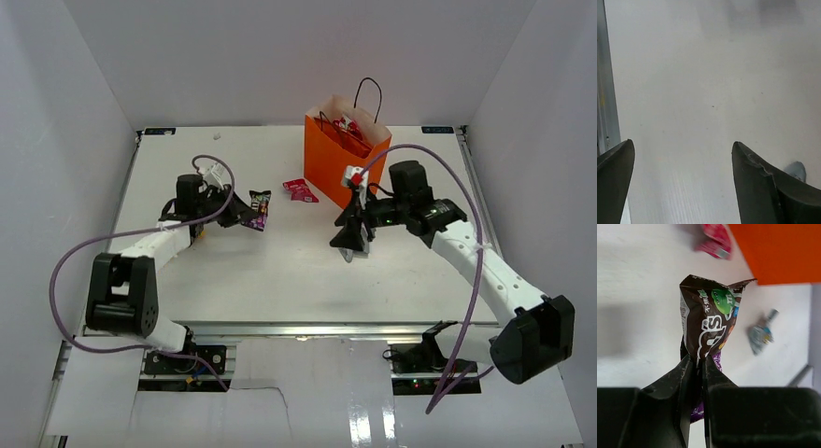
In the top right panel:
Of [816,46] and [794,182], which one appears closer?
[794,182]

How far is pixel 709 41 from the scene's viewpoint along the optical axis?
0.410 metres

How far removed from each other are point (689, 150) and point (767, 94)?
5.46 inches

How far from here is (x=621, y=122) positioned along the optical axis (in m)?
0.394

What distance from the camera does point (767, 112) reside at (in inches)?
14.34

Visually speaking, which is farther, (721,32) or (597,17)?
(597,17)

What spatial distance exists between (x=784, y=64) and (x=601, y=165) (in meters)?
0.333

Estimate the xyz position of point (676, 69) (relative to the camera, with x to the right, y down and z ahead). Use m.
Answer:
(-0.053, -0.066, 0.405)

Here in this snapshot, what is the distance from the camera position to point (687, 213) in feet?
1.118

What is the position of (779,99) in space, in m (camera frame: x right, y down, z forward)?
(0.098, -0.017, 0.367)

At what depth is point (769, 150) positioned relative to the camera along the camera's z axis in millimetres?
349

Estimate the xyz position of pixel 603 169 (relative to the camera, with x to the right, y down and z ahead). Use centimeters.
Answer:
(-4.2, 2.3, 9.9)

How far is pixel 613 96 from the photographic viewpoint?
0.415 m

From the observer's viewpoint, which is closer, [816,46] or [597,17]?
[816,46]

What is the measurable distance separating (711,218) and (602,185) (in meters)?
0.267

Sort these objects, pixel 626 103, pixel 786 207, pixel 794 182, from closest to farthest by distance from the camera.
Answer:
pixel 786 207 < pixel 794 182 < pixel 626 103

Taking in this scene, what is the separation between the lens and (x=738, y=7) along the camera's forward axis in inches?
16.52

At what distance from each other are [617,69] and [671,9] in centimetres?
13.9

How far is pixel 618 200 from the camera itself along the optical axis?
0.388 feet

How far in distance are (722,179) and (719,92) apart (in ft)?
0.415

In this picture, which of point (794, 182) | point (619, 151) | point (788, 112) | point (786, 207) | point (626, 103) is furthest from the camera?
point (626, 103)

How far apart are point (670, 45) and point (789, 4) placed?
0.198 meters

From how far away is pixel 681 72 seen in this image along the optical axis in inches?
15.82
